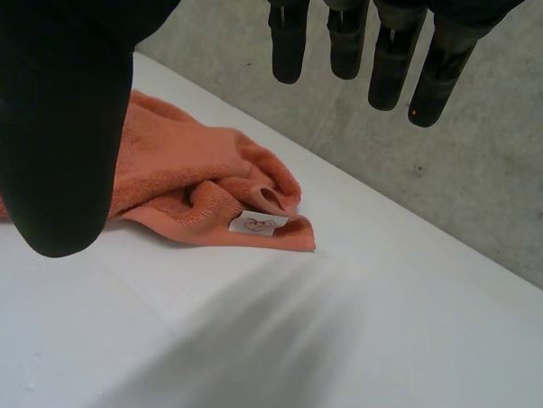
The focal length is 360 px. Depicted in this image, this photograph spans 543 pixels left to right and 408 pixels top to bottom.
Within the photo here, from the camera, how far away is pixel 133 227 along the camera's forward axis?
0.29 meters

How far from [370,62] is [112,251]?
0.57 metres

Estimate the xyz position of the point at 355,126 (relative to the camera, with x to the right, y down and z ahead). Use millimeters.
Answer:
(163, -149, 686)

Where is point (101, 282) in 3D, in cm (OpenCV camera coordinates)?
(-11.3, 5.2, 23.7)

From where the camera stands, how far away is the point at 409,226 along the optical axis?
23.01 inches

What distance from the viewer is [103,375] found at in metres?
0.19

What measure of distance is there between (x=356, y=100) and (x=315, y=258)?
1.367 ft

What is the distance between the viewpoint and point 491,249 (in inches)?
24.01

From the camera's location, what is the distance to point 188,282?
0.877 ft

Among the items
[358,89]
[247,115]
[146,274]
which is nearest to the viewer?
[146,274]

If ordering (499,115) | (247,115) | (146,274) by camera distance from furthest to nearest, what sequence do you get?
1. (247,115)
2. (499,115)
3. (146,274)

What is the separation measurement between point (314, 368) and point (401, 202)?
0.49 m

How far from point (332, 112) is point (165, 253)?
51.8 cm

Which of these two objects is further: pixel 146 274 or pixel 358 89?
pixel 358 89

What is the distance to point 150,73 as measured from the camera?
77.2 cm

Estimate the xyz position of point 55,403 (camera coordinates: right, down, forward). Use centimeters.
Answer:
(-10.4, 9.6, 17.0)

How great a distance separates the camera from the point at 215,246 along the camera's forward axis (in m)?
0.32

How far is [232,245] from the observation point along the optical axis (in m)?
0.33

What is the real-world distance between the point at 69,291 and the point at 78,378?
0.06m

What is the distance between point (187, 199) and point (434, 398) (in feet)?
0.86

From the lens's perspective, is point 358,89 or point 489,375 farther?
point 358,89

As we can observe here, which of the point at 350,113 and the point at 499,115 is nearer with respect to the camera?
the point at 499,115

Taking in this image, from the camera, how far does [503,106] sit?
56.0cm
